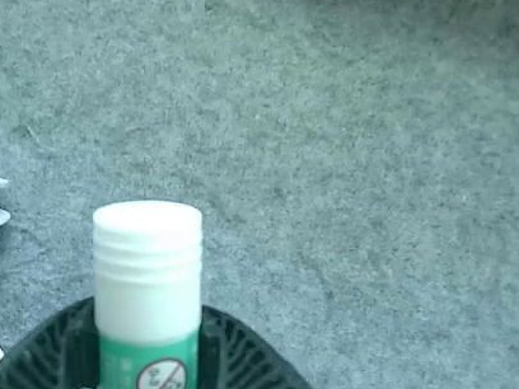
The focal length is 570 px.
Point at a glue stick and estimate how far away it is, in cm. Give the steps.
Pixel: (145, 240)
Endpoints: (101, 357), (196, 357)
Span in pixels = 196 − 101 = 95 px
Real span ≈ 1.9 cm
Depth = focal length × real span / span in pixels = 570 × 1.9 / 95 = 11.4 cm
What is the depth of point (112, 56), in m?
0.290
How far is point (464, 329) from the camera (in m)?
0.249
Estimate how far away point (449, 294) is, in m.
0.253
